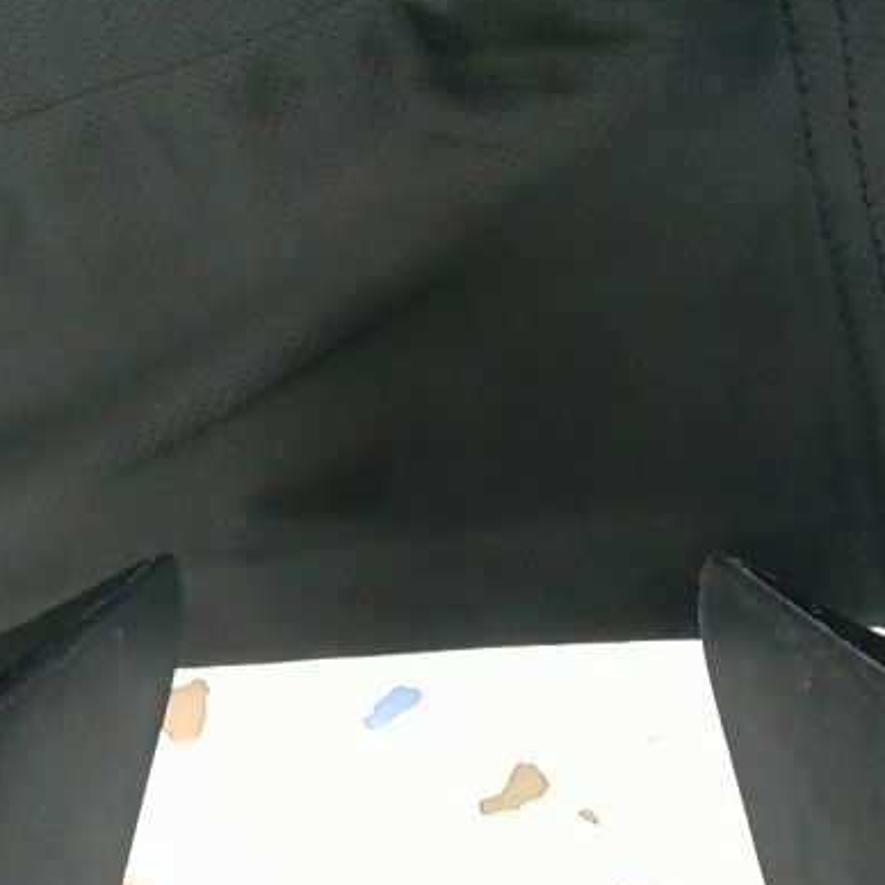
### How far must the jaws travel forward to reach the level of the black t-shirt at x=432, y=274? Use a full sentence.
Looking down the gripper's axis, the fingertips are behind the black t-shirt at x=432, y=274 by 3.4 cm.

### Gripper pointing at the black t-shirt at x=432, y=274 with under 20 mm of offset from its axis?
no

